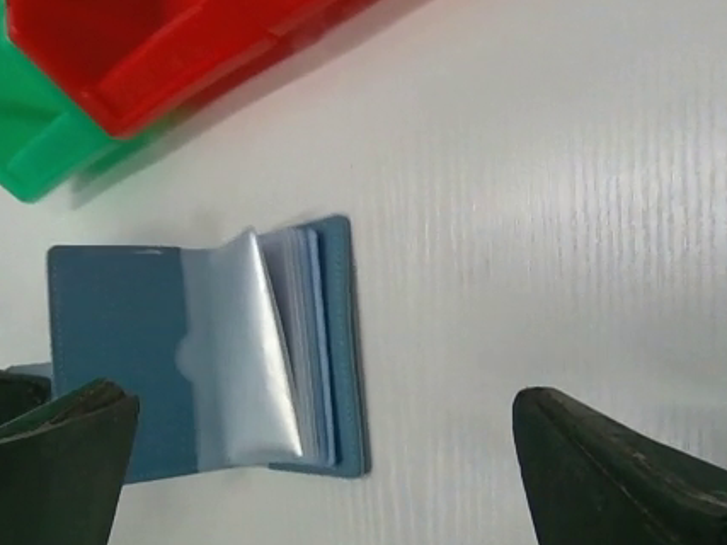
Q: checking depth order, the surface at (x=314, y=179) or the surface at (x=458, y=72) nearer the camera? Use a full sentence.
A: From the camera's viewpoint, the closer of the surface at (x=314, y=179) and the surface at (x=458, y=72) is the surface at (x=458, y=72).
Q: Estimate depth: the surface at (x=177, y=470). Use a full sentence.
A: In camera coordinates, the surface at (x=177, y=470) has a depth of 11 inches.
Q: Estimate how far the surface at (x=58, y=191) lies from the surface at (x=458, y=72) in the physical scene. Use a full sentence.
A: The surface at (x=458, y=72) and the surface at (x=58, y=191) are 12 inches apart.
Q: How far back from the lens is the surface at (x=184, y=70)? Use a full sentence.
A: The camera is separated from the surface at (x=184, y=70) by 11 inches.
Q: Which one's nearer, the surface at (x=324, y=86) or the surface at (x=58, y=191)? Use a full sentence.
A: For the surface at (x=324, y=86) versus the surface at (x=58, y=191), closer to the camera is the surface at (x=324, y=86).
Q: Camera-to-surface at (x=513, y=542) range? Use a full sentence.
A: From where the picture was taken, the surface at (x=513, y=542) is about 8 inches away.
Q: I'm wondering how far the surface at (x=324, y=86) is from the surface at (x=177, y=470). Use a full sentence.
A: The direct distance between the surface at (x=177, y=470) and the surface at (x=324, y=86) works out to 7 inches.
